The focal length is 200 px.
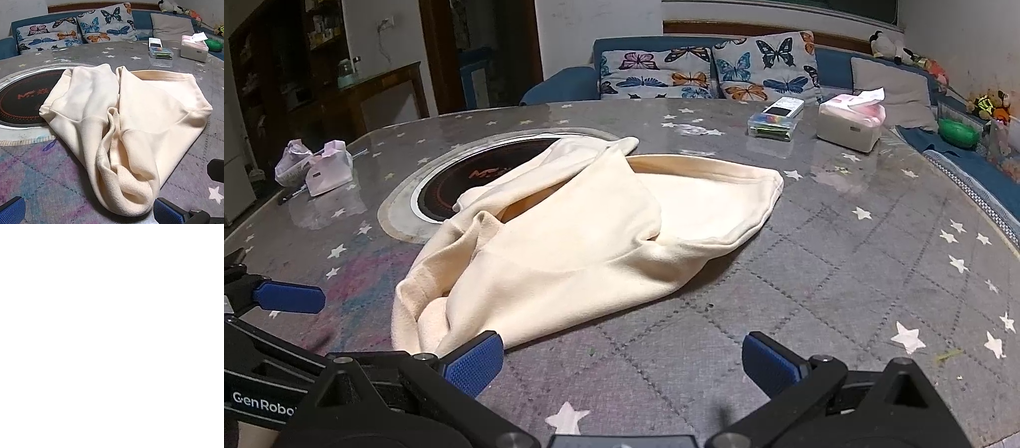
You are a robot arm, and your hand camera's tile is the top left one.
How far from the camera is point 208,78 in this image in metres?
0.46

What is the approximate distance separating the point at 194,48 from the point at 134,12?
6.107 ft

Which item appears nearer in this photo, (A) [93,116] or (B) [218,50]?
(A) [93,116]

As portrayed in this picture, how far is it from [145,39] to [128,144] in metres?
2.28

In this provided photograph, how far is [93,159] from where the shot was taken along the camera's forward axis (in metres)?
0.18

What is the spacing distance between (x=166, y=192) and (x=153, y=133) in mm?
72

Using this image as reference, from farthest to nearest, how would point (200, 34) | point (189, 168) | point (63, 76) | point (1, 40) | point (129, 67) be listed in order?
point (1, 40), point (200, 34), point (129, 67), point (63, 76), point (189, 168)

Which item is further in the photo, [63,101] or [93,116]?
[63,101]

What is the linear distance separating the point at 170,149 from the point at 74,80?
22.9 centimetres

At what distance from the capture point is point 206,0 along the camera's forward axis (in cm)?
228.7

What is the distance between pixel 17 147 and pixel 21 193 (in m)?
0.08

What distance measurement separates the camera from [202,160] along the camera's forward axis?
0.23 meters

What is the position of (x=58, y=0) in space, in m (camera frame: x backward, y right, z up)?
(-2.240, -0.634, 1.489)

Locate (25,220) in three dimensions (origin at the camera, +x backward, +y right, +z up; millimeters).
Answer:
(-152, -80, -99)

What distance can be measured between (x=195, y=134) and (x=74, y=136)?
0.521 feet

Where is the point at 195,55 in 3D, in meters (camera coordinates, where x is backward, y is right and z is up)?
(-0.571, 0.263, 0.185)

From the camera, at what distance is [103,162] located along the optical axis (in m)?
0.17

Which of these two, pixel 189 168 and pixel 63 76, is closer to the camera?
pixel 189 168

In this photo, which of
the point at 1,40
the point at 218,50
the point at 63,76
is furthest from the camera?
the point at 218,50

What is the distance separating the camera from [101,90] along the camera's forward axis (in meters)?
0.27

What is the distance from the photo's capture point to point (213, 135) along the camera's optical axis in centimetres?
26.7

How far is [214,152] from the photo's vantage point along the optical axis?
0.24 meters

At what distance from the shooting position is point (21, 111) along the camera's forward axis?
32.2cm
